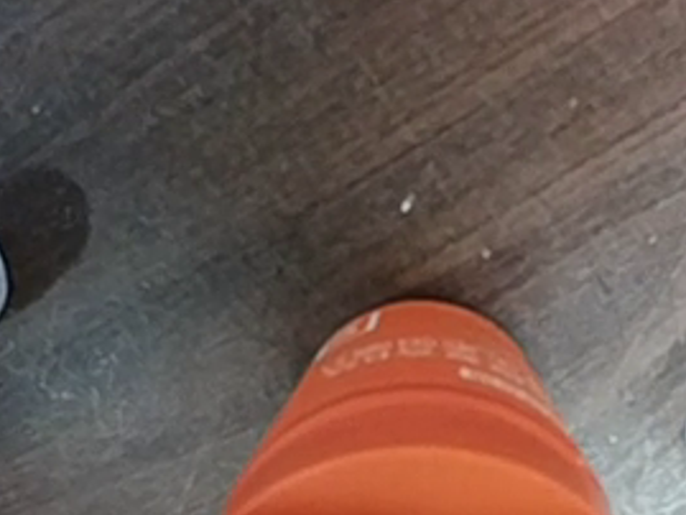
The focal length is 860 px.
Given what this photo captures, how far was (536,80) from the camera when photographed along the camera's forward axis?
0.595 feet

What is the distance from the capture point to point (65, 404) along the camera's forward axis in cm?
19.7

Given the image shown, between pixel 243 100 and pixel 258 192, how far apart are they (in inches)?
0.82

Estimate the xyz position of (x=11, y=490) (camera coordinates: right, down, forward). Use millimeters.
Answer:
(-83, 60, 201)

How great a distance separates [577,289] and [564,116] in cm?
3.8

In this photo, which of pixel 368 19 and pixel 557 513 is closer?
pixel 557 513

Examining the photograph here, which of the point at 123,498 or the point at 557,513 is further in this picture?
the point at 123,498

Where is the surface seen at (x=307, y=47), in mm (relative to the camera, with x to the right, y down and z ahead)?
(-8, -46, 186)

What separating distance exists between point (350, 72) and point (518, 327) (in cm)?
6.7

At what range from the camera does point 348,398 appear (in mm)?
105

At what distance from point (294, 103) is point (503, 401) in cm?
10.3

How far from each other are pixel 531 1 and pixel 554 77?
0.70 inches

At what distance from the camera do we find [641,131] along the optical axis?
0.590 feet

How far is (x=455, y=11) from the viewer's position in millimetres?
182

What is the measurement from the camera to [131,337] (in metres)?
0.19

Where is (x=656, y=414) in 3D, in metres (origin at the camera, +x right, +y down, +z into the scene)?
(0.070, 0.037, 0.184)

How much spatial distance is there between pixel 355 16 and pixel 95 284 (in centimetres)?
8.5

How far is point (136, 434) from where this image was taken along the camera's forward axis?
0.20 meters

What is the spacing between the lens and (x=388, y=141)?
0.18m

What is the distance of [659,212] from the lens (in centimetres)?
18.1
